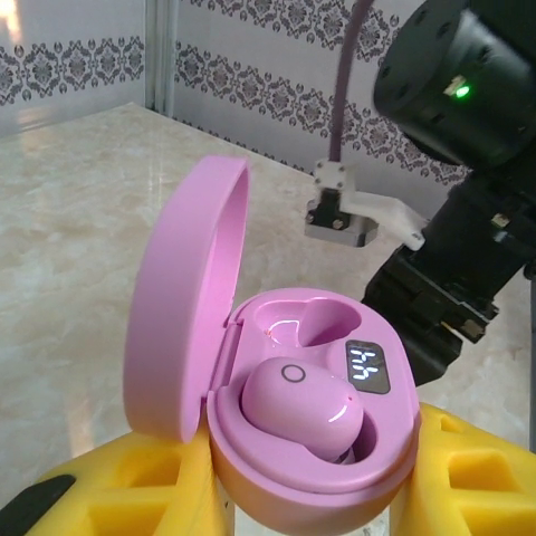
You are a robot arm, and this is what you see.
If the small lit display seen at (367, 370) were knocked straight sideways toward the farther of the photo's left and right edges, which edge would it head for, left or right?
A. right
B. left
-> B
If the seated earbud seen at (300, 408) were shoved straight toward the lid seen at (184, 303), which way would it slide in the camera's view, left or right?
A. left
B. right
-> A
